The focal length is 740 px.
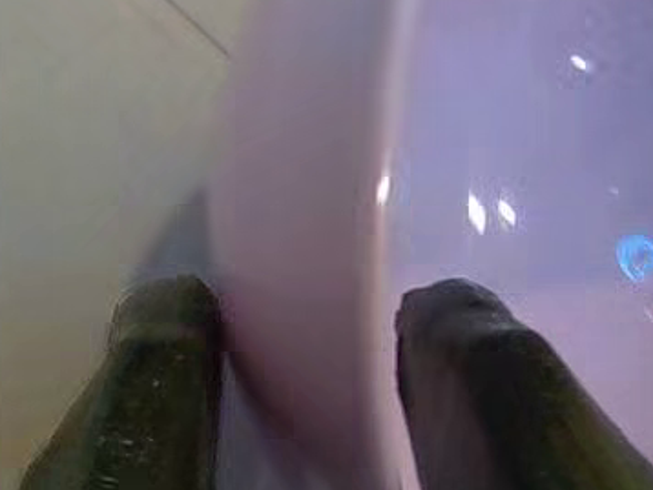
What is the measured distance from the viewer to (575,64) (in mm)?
157

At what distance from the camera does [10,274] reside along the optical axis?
0.335 feet

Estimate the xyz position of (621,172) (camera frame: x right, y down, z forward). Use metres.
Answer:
(0.062, -0.015, 0.165)

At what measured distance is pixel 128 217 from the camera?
0.116 meters

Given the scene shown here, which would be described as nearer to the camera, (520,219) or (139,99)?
(139,99)

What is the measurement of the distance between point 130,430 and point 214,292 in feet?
0.099

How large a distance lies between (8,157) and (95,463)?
63 millimetres

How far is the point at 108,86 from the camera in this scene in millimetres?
120

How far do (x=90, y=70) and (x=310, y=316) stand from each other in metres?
0.067

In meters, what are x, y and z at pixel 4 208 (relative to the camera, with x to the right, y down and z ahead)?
(-0.047, -0.005, 0.104)

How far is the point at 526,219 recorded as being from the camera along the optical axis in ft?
0.521

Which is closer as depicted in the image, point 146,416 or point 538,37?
point 146,416

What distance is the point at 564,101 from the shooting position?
0.159 metres

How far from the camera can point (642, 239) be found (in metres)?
0.169

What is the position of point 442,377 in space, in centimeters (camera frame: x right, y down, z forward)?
(1.2, 1.4, 7.8)

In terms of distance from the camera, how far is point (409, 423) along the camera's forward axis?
8.4cm

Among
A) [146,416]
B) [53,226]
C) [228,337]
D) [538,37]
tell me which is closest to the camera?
[146,416]

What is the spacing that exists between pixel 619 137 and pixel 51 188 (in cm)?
11.7

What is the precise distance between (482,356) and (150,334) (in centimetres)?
3.3

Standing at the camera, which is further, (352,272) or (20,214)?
(20,214)

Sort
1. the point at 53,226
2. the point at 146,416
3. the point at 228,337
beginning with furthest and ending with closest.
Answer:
1. the point at 53,226
2. the point at 228,337
3. the point at 146,416

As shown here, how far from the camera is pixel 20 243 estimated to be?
104mm

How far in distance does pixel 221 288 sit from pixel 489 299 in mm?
32
